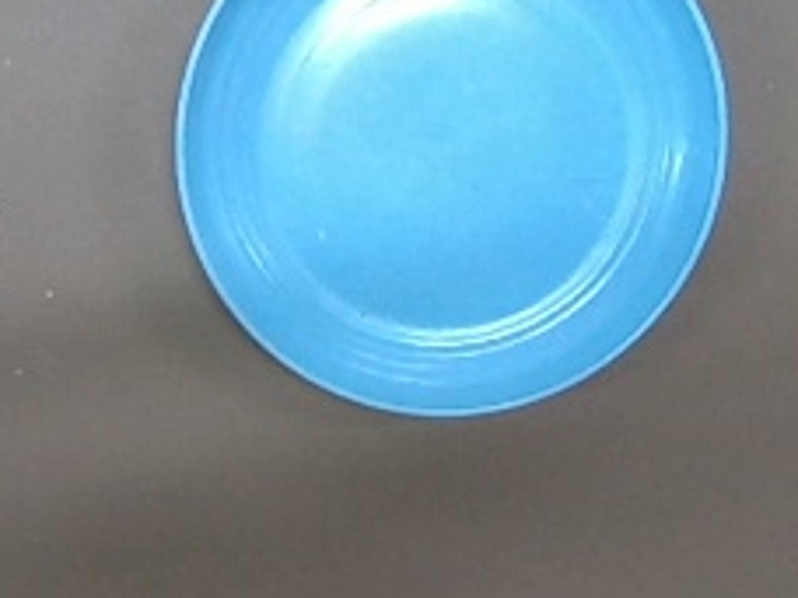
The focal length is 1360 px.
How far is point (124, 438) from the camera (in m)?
0.530
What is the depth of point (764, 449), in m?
0.539
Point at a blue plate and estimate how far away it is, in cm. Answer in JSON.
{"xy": [453, 117], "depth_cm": 50.1}
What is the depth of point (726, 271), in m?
0.523
